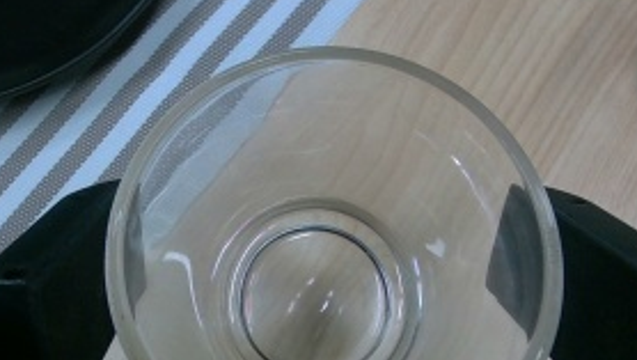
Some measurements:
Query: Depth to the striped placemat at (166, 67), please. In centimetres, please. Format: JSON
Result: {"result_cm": 24.3}
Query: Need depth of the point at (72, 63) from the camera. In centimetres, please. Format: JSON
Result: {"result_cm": 21.4}
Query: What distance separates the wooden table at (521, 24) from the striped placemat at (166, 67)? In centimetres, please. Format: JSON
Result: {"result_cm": 17.4}
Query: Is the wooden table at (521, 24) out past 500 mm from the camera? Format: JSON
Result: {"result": false}
